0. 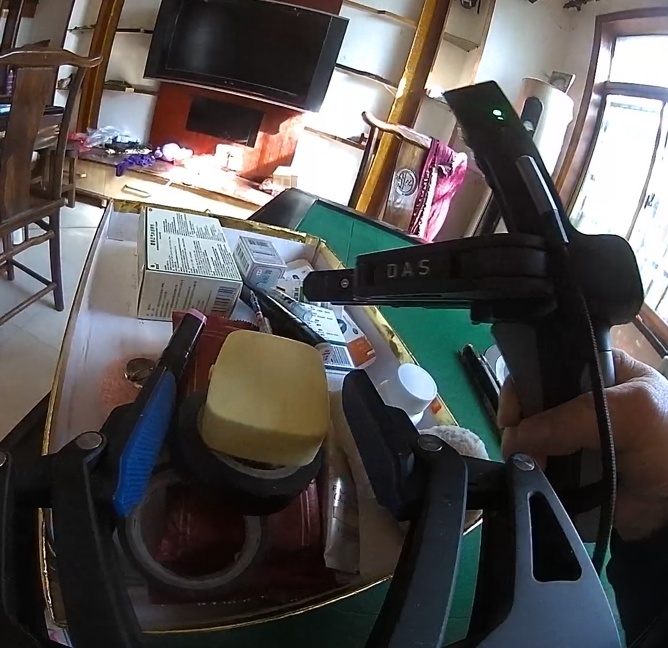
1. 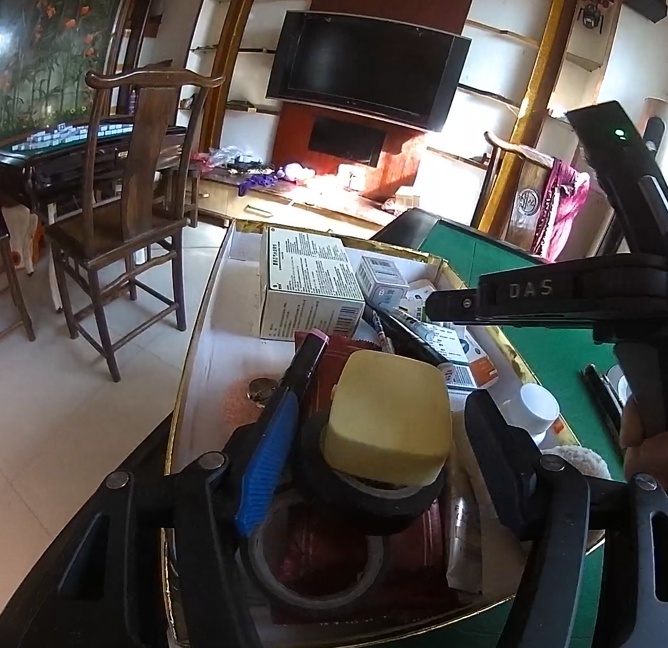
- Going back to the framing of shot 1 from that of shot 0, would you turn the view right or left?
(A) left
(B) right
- A
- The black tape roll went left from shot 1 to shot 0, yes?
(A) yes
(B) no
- A
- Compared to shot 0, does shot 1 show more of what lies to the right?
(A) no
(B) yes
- A
